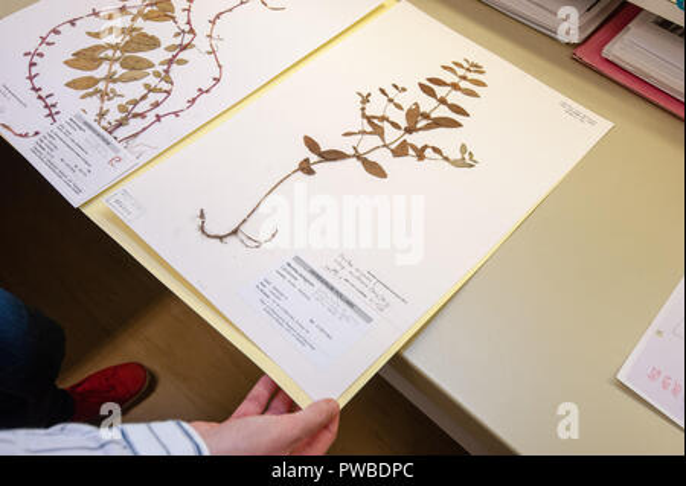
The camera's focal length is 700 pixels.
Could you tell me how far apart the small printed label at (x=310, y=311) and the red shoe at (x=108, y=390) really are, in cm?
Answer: About 61.5 cm.
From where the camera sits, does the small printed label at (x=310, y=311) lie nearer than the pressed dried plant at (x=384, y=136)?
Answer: Yes.
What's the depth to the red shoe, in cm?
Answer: About 112.0 cm.
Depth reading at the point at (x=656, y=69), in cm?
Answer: About 75.2 cm.
